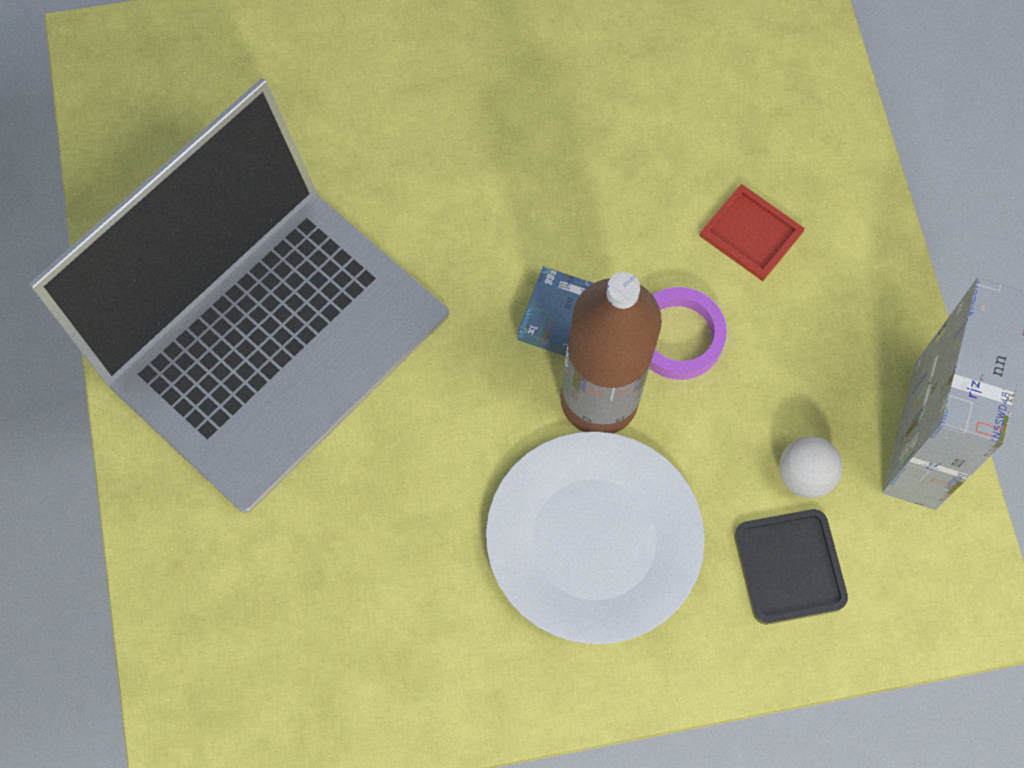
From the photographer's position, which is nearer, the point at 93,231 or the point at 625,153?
the point at 93,231

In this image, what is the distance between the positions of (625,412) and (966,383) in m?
0.361

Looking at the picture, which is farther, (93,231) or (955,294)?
(955,294)

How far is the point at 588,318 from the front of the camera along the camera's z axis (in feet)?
5.061

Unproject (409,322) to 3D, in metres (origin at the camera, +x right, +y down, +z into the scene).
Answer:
(-0.115, -0.069, 1.801)

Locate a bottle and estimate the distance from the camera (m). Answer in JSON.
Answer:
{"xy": [609, 353], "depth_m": 1.549}

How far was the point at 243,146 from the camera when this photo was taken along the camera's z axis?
1714 millimetres

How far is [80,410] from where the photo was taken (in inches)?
107.58

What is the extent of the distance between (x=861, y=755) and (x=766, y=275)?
105.9 cm

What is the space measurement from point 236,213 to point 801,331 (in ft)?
2.122

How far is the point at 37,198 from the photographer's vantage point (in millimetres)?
2867

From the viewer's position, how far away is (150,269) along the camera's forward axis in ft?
5.617

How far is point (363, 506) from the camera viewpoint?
5.705 ft

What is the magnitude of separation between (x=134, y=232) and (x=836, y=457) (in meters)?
0.775

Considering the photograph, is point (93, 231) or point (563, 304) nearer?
point (93, 231)

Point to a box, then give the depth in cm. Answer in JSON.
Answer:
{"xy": [959, 396], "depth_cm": 154.1}

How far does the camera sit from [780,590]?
1.714 m

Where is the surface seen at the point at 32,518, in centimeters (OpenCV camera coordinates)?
(-79.7, 22.3, 266.6)

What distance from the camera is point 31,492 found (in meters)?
2.681
